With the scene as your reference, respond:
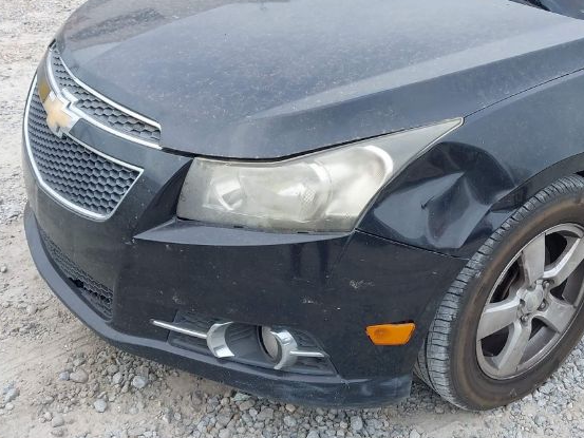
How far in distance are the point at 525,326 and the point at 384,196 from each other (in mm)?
753

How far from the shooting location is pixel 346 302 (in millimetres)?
1962

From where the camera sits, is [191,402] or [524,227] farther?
[191,402]

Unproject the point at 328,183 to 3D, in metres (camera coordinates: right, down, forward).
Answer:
(0.09, -0.09, 1.88)

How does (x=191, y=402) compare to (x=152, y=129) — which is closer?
(x=152, y=129)

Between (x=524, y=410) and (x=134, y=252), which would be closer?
(x=134, y=252)

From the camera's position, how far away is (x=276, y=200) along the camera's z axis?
1.91 metres

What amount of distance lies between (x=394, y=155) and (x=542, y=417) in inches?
43.8

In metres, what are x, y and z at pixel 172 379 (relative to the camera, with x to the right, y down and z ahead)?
(-0.38, 0.52, 2.57)

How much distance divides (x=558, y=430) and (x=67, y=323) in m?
1.69

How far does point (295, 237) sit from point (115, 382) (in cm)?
99

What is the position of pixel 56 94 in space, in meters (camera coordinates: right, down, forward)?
(-0.71, -0.38, 2.36)

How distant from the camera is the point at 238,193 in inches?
76.1

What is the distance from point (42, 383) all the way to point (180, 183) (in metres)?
0.98

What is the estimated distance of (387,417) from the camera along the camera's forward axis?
8.01 ft

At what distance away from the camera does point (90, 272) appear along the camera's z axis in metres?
2.21

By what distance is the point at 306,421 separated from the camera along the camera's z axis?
2.42 m

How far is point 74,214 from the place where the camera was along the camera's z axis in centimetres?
217

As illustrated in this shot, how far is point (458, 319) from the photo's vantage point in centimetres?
207

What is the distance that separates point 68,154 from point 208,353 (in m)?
0.70

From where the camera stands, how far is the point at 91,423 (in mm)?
2400
